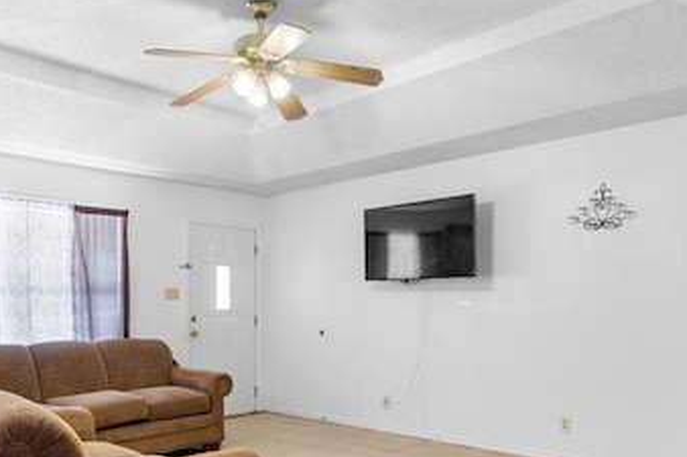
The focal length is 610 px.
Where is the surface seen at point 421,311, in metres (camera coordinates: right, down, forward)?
(0.71, 0.80, 5.79)

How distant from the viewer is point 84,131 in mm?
4911

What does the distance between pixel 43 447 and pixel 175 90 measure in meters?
3.58

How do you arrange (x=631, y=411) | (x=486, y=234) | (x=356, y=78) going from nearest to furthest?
(x=356, y=78)
(x=631, y=411)
(x=486, y=234)

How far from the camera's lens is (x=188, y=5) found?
136 inches

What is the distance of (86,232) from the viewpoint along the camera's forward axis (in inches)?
212

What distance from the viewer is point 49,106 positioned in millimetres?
4466

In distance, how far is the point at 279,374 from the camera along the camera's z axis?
6.81m

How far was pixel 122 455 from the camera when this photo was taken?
270 centimetres

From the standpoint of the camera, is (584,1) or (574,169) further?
(574,169)

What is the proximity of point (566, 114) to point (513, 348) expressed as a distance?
188 centimetres

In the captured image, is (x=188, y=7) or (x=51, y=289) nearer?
(x=188, y=7)

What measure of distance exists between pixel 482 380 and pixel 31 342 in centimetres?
390

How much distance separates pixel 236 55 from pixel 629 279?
10.7 ft

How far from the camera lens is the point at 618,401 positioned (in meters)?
4.66

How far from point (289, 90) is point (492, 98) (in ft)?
5.44

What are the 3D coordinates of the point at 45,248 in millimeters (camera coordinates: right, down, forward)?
(-2609, 176, 5095)

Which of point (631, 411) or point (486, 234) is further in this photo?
point (486, 234)

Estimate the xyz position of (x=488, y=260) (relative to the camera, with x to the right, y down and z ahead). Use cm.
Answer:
(122, 31, 542)

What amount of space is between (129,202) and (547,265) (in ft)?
12.5

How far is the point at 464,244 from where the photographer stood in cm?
532

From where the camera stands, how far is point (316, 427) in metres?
6.02

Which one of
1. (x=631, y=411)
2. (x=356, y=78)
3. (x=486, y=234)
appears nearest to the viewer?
(x=356, y=78)
